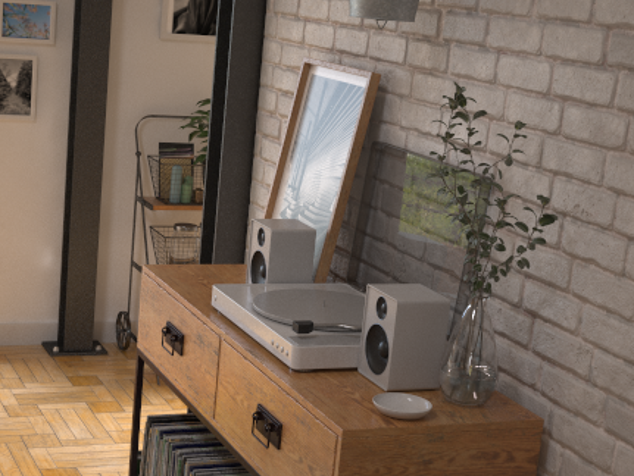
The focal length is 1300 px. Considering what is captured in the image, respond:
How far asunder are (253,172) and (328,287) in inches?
34.6

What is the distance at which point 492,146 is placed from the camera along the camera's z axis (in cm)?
275

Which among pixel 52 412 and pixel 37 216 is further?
pixel 37 216

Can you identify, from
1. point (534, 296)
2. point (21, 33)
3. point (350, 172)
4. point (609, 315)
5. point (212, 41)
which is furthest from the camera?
point (212, 41)

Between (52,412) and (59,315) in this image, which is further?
(59,315)

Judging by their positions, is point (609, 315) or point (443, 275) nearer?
point (609, 315)

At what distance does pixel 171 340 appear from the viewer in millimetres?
3159

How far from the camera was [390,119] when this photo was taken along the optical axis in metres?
3.16

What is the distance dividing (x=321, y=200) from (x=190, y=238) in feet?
7.92

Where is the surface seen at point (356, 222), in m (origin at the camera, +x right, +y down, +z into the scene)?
(0.10, -0.04, 3.20)

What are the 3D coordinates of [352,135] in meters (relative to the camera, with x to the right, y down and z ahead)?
(0.08, -0.25, 3.21)

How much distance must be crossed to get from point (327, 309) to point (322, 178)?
510 mm

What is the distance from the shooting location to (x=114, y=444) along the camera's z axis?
188 inches

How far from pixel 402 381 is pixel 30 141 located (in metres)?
3.49

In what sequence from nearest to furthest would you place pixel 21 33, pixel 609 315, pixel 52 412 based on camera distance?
1. pixel 609 315
2. pixel 52 412
3. pixel 21 33

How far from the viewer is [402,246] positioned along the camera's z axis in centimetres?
305

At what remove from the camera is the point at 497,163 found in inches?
108

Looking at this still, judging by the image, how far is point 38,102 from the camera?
567 centimetres

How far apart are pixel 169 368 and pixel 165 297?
18 cm

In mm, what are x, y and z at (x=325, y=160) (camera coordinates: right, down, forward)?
(21, -195, 3316)

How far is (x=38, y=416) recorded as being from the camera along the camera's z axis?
498 cm

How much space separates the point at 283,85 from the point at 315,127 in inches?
15.6

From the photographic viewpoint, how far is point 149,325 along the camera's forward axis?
11.2 feet
